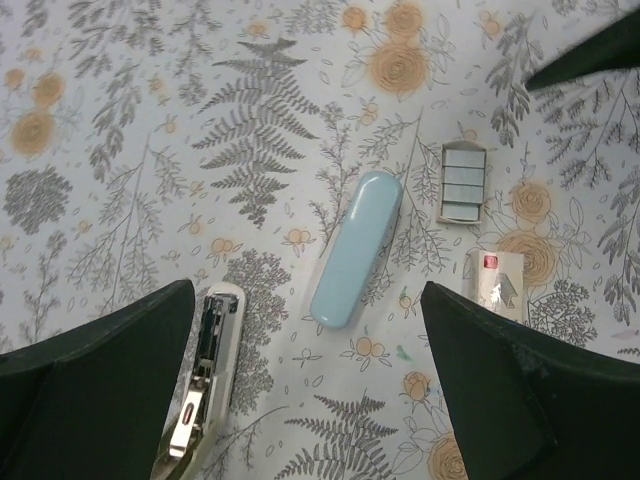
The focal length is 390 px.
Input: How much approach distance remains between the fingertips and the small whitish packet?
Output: 59 mm
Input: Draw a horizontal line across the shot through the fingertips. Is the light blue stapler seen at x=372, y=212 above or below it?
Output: above
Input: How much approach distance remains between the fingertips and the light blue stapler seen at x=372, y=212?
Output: 88 mm
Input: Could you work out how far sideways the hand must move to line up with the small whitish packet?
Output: right: 121 mm
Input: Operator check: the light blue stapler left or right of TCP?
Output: right
